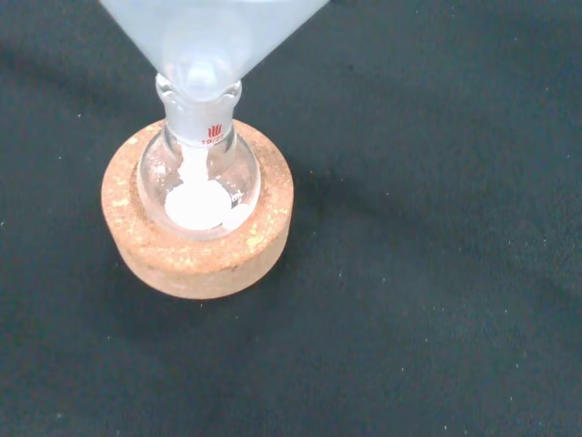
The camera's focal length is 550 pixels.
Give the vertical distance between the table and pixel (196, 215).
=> 0.035m
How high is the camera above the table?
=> 0.231m
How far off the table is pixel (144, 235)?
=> 0.030m
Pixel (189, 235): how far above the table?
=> 0.031m
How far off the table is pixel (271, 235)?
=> 0.029m
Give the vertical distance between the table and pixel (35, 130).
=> 0.000m
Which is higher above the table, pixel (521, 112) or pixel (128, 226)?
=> Pixel (128, 226)
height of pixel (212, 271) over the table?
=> 0.029m
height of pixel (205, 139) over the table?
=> 0.071m
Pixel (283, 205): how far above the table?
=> 0.030m
